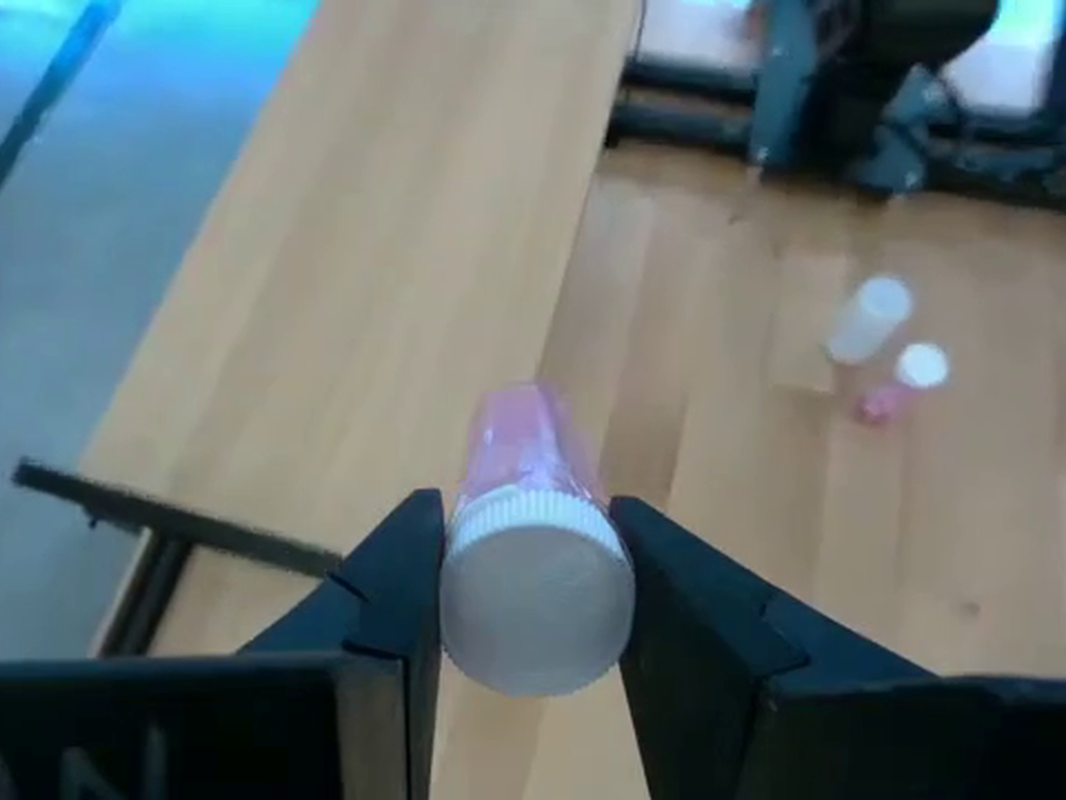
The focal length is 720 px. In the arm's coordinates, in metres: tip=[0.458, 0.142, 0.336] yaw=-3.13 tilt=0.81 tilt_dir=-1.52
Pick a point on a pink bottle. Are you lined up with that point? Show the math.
Pink bottle: at (523, 523)
Going straight down, the gripper lands at: (538, 531)
Offset right in the picture: about -0.003 m
Offset up in the picture: about -0.006 m
Picture right, in the arm's axes = (cos(yaw), sin(yaw)) = (cos(-3.13), sin(-3.13)) = (-1.000, -0.012)
Picture up, in the arm's axes = (-sin(yaw), cos(yaw)) = (0.012, -1.000)
Move = offset right * picture right + offset up * picture up = -0.003 * (-1.000, -0.012) + (-0.006) * (0.012, -1.000) = (0.003, 0.006) m
Goal = tip + move = (0.458, 0.142) + (0.003, 0.006) = (0.461, 0.148) m
Length of the move = sqrt(0.003^2 + 0.006^2) = 0.007 m
Lined up (within 0.02 m)? 0.007 < 0.02, so yes
